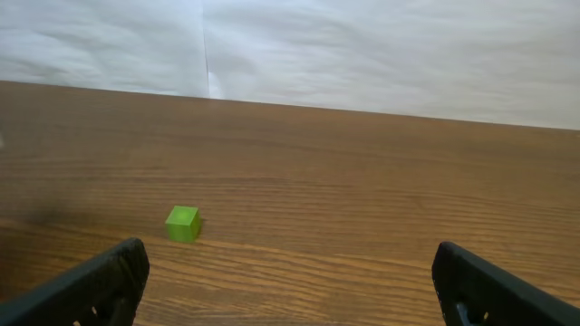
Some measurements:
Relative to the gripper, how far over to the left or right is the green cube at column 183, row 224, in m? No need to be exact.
The lateral move that lines the hand up with the green cube at column 183, row 224 is 0.11 m to the left.
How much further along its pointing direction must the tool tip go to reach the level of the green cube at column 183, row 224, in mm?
Projected onto the approach axis, the distance from the fingertips to the green cube at column 183, row 224 comes to 166 mm.
